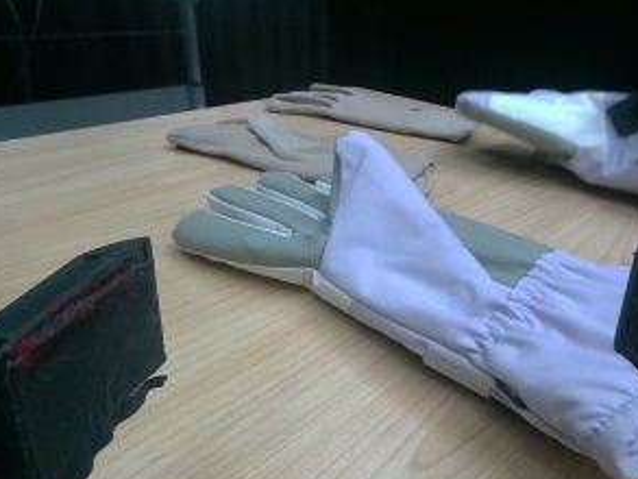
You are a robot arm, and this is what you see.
**Question:** Compare the lilac glove at (406, 264) with the spot at (397, 419): which one is closer to the camera?
(A) the spot at (397, 419) (B) the lilac glove at (406, 264)
**Answer:** (A)

**Question:** What's the depth to the spot at (72, 436)?
(A) 7 cm (B) 4 cm
**Answer:** (A)

**Question:** By what amount is the spot at (101, 31) deeper than the spot at (434, 22)?
(A) 109 cm (B) 53 cm
**Answer:** (B)

**Question:** Can you tell how far the spot at (310, 5) is from the camera?
(A) 419 cm (B) 192 cm (C) 917 cm
**Answer:** (B)

**Question:** From where this photo was taken, how far away is the spot at (610, 151)?
(A) 19 cm (B) 11 cm (C) 6 cm (D) 33 cm
**Answer:** (D)

